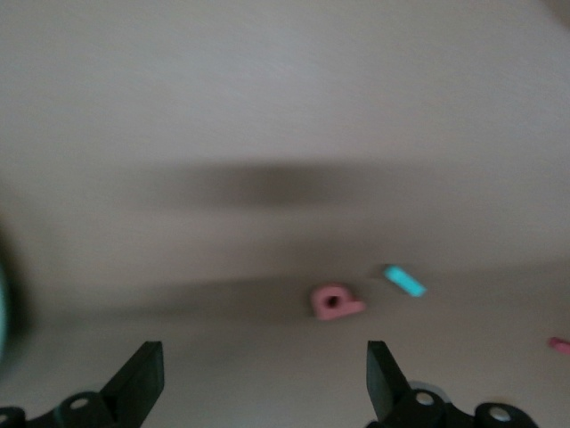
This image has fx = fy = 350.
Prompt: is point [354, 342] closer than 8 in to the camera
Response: No.

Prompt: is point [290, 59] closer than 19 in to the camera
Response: Yes.

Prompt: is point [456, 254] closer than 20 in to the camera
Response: Yes.

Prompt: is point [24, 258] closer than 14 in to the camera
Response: Yes.

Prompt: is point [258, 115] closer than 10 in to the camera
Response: Yes.

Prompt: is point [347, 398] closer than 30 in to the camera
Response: Yes.

